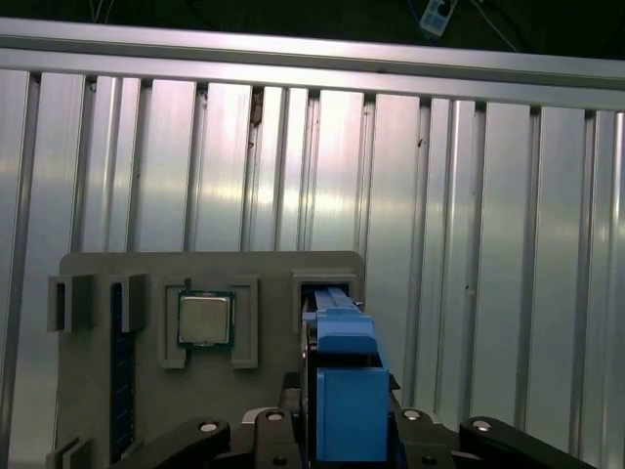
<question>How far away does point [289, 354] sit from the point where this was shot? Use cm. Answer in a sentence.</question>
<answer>The z-distance from the camera to point [289, 354] is 26.0 cm.</answer>
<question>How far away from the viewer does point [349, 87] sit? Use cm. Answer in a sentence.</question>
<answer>Looking through the camera, point [349, 87] is about 27.5 cm away.</answer>
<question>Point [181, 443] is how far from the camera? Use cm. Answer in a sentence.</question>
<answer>Point [181, 443] is at a depth of 9.6 cm.</answer>
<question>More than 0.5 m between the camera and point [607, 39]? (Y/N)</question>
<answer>Y</answer>
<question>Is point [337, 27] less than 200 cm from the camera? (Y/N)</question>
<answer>Y</answer>
